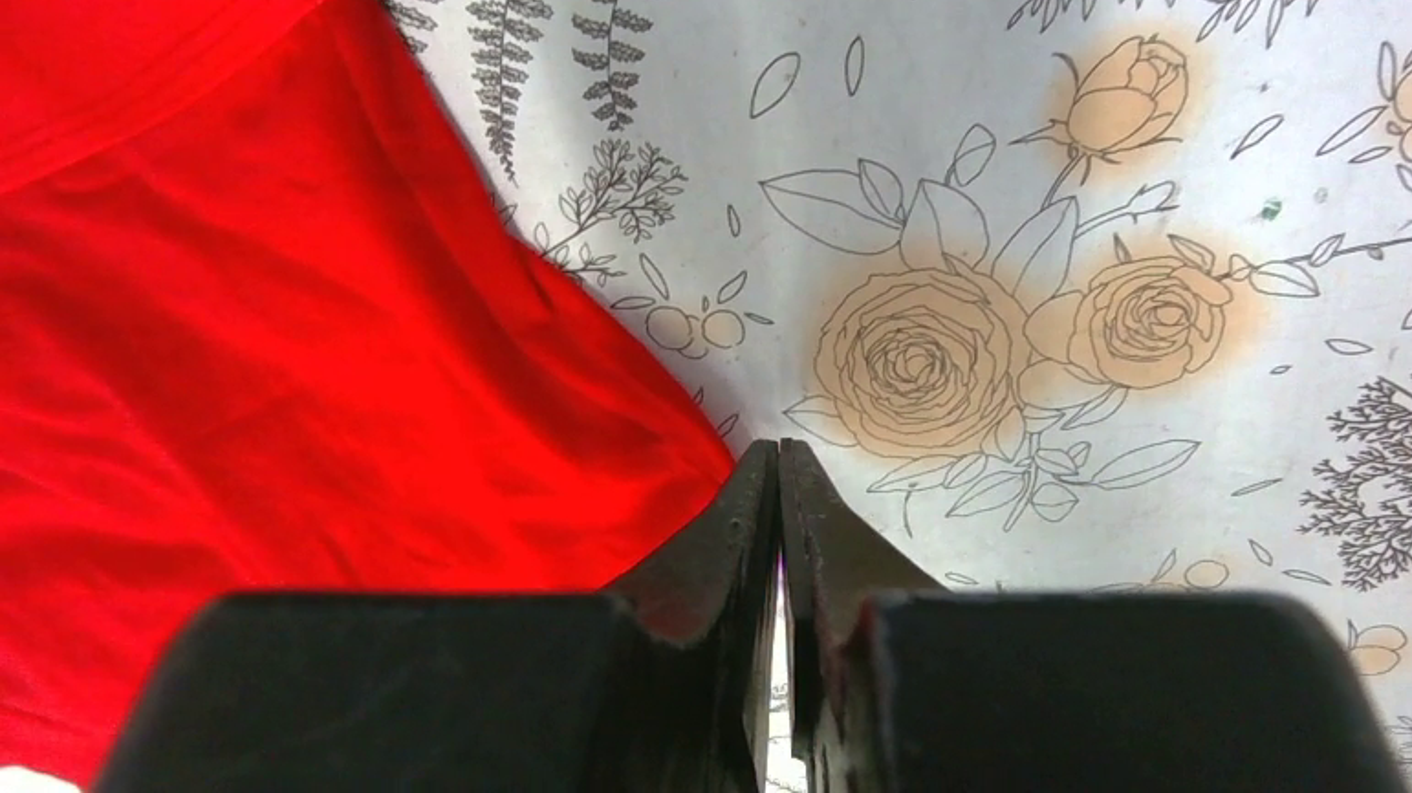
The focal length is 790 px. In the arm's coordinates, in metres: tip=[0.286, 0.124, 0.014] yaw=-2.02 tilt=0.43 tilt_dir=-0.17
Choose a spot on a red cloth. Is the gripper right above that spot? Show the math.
Red cloth: pixel (332, 400)
Where the gripper would land: (788, 426)
Offset right in the image: about -0.097 m
Offset up in the image: about 0.002 m
Image right, in the arm's axes = (cos(yaw), sin(yaw)) = (cos(-2.02), sin(-2.02)) = (-0.434, -0.901)
Image up, in the arm's axes = (-sin(yaw), cos(yaw)) = (0.901, -0.434)
Move = offset right * image right + offset up * image up = -0.097 * (-0.434, -0.901) + 0.002 * (0.901, -0.434) = (0.044, 0.087) m
Target = tip + move = (0.286, 0.124) + (0.044, 0.087) = (0.330, 0.211) m
Length of the move = sqrt(0.044^2 + 0.087^2) = 0.097 m
Lined up (within 0.02 m)? 0.097 >= 0.02, so no
